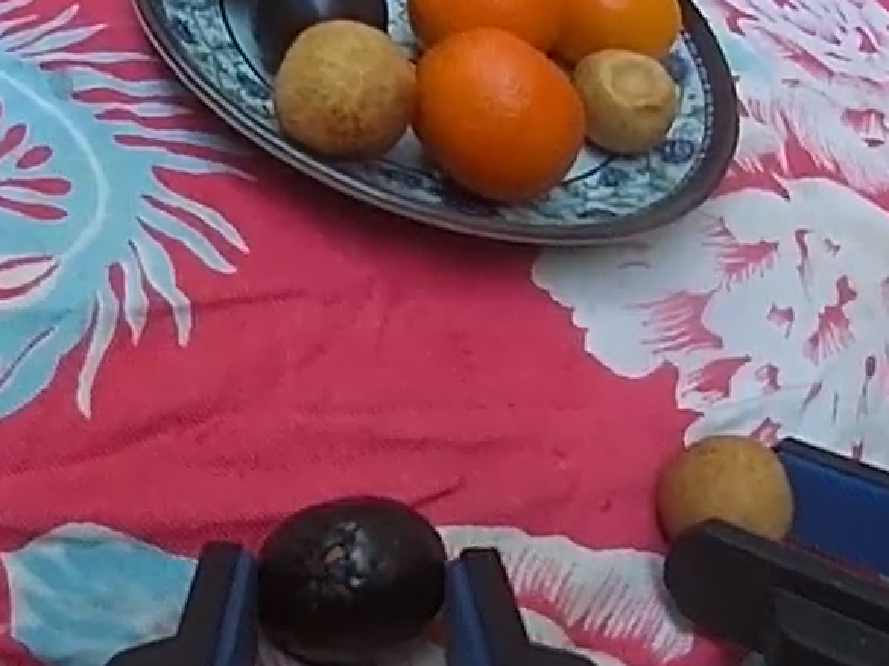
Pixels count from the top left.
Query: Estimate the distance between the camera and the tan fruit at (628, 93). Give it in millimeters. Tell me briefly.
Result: I'd say 186 millimetres.
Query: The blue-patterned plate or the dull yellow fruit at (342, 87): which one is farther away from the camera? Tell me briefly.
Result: The blue-patterned plate is the farther one.
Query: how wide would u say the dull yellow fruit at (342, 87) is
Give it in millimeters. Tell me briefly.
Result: Looks like 25 millimetres.
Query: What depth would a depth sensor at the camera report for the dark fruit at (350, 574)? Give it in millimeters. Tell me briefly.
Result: Roughly 117 millimetres.
